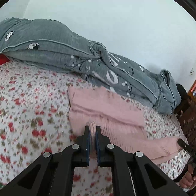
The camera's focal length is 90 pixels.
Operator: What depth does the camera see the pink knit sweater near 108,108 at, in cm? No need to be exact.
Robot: Its depth is about 40 cm.
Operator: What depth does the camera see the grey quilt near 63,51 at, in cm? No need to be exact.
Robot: Its depth is about 44 cm.
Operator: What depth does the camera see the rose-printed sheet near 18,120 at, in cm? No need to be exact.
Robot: Its depth is about 20 cm.
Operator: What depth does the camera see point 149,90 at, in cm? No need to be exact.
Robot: Its depth is about 61 cm.
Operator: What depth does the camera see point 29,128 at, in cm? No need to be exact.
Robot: Its depth is about 20 cm.
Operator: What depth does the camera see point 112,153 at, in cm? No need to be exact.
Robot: Its depth is about 7 cm.
